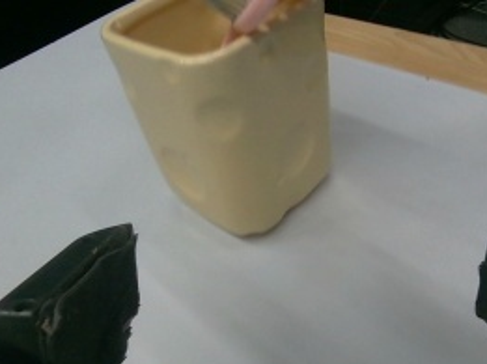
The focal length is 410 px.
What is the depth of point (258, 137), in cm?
17.8
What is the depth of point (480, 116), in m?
0.269
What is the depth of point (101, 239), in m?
0.080
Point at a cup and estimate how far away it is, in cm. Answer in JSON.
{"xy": [232, 112], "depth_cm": 16.4}
